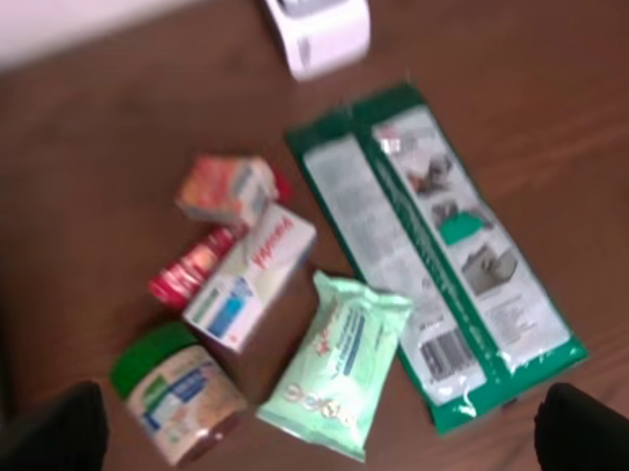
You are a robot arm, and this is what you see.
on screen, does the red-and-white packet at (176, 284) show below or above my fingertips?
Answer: The red-and-white packet at (176, 284) appears above the fingertips in the picture.
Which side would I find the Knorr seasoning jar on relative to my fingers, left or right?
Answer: The Knorr seasoning jar? left.
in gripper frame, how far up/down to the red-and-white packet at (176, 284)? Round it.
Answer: Move 0.17 m down.
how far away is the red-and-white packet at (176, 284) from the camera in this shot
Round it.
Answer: Estimated at 0.45 m.
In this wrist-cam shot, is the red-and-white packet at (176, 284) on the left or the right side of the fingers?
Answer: Pretty sure it's left.
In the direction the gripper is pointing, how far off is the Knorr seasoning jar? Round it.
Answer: Looks like 0.20 m.
